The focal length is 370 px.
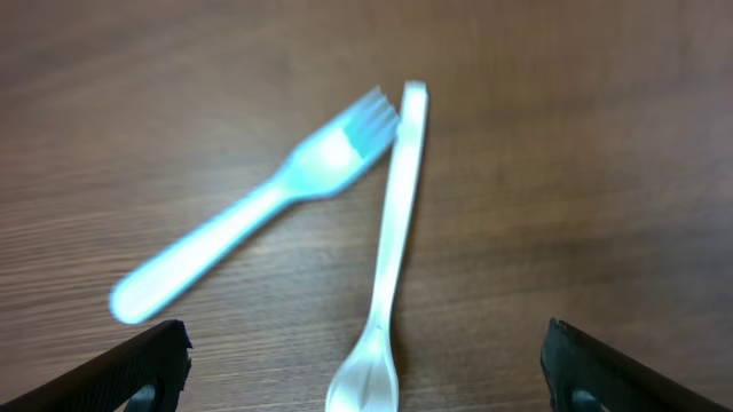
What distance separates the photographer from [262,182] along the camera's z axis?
0.173 metres

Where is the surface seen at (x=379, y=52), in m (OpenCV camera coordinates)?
(0.006, -0.071, 0.169)

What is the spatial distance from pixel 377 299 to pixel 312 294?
3.0cm

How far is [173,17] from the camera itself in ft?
0.635

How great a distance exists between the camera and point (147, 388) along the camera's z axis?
0.080 m

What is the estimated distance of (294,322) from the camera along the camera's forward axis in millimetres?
163

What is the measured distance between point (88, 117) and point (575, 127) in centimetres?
23.9

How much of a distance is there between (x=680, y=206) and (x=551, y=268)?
2.06 inches

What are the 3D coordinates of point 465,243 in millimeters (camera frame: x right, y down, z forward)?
(40, 15, 152)

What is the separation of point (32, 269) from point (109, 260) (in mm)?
48

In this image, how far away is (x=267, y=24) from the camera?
182 mm

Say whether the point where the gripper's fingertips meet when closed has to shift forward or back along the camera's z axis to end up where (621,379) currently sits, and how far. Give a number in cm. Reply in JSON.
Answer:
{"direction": "back", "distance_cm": 2.8}

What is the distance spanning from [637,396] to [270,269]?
0.138 metres

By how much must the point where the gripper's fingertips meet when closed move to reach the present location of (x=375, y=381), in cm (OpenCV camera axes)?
(0.4, 3.2, 4.5)

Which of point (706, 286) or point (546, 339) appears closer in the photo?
point (546, 339)

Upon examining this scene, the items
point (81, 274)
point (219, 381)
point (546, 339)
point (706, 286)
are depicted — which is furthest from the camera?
point (81, 274)

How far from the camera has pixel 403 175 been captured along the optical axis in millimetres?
158

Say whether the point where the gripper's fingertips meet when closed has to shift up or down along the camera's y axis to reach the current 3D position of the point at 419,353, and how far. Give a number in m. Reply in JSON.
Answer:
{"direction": "down", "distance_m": 0.026}

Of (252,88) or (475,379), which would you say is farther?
(252,88)

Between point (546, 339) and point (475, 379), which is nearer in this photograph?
point (546, 339)

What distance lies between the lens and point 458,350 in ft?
0.486

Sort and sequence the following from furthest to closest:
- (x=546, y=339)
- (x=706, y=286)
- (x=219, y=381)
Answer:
(x=219, y=381) > (x=706, y=286) > (x=546, y=339)

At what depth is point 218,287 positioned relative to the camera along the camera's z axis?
0.171 m

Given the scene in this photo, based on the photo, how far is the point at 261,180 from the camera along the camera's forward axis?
0.173 metres

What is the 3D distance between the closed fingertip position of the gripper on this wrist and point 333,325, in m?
0.067

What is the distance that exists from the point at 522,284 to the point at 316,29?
0.147 m

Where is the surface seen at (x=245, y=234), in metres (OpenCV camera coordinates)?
(-0.055, 0.012, 0.169)
